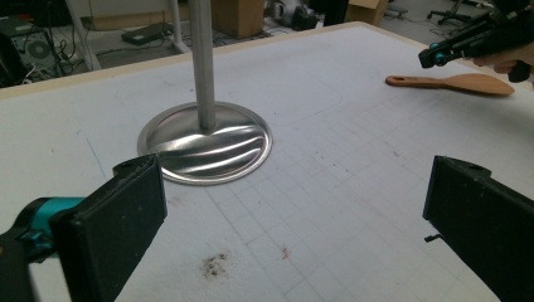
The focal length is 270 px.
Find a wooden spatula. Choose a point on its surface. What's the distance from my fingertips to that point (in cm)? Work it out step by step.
Where the fingertips would meet: at (290, 169), depth: about 11.4 cm
Wooden spatula: at (454, 82), depth: about 47.3 cm
Ahead = object depth - fingertip depth = 47.3 - 11.4 = 35.9 cm
Right of the fingertips: about 31.6 cm
Down from the fingertips: about -12.7 cm
Total distance = sqrt(ahead^2 + right^2 + down^2) = sqrt(35.9^2 + 31.6^2 + (-12.7)^2) = 49.5 cm
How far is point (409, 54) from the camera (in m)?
0.581
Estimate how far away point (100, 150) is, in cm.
28.8
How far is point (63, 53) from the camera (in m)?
1.701
